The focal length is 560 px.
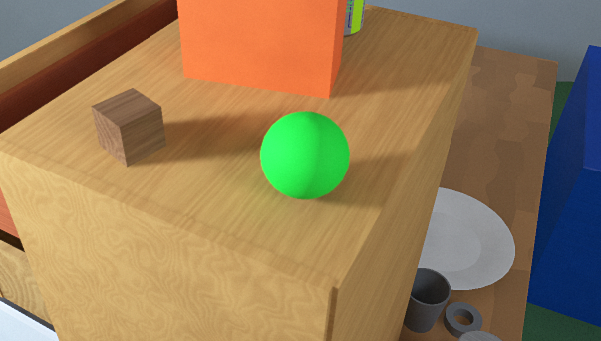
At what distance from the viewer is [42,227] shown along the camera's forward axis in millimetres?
435

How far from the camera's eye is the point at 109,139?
1.272 feet

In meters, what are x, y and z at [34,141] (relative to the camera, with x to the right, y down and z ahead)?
(-0.197, -0.022, 0.406)

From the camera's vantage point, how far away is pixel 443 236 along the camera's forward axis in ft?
3.62

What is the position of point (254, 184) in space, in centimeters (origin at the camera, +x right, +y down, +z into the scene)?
(-3.1, 1.0, 38.1)

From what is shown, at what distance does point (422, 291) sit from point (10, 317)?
24.49 inches

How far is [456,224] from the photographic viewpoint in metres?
1.13

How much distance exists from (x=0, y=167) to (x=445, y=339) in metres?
0.75

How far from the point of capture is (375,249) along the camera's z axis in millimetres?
397

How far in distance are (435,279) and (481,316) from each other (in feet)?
0.33

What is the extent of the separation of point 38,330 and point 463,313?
2.173 feet

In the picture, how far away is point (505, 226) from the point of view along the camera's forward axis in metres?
1.10

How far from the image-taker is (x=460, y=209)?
1.15 m

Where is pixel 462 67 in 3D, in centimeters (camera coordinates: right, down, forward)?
(15.2, -9.7, 53.5)

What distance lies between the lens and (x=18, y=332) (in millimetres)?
663

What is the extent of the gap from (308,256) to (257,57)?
191 mm

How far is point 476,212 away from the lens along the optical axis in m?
1.14

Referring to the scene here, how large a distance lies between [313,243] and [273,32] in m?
0.18
